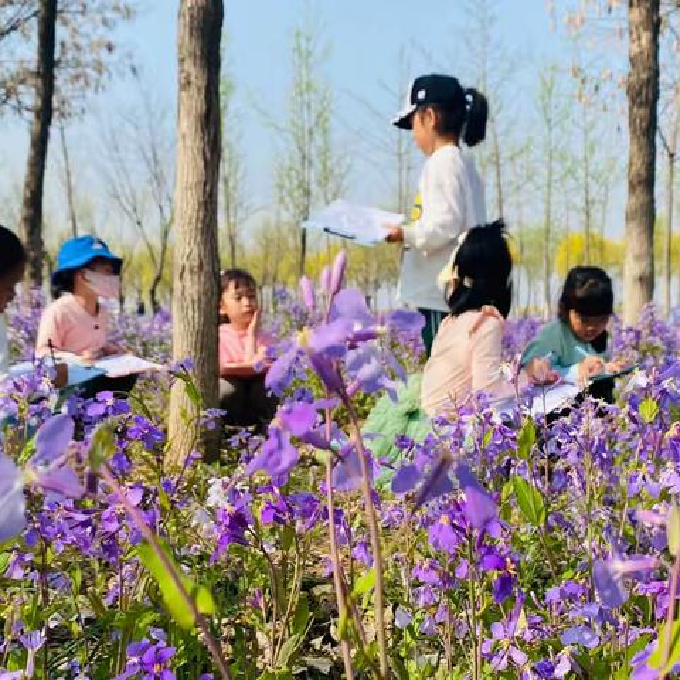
> Give the 3D distance separating the blue bucket hat at [82, 255] and the child kneeling in flowers at [458, 342].
A: 0.76 meters
B: 1.35 meters
C: 2.41 meters
B
> Compute the depth of the blue bucket hat at [82, 255] in camera coordinates.
A: 3.95 meters
B: 13.67 meters
C: 7.35 meters
A
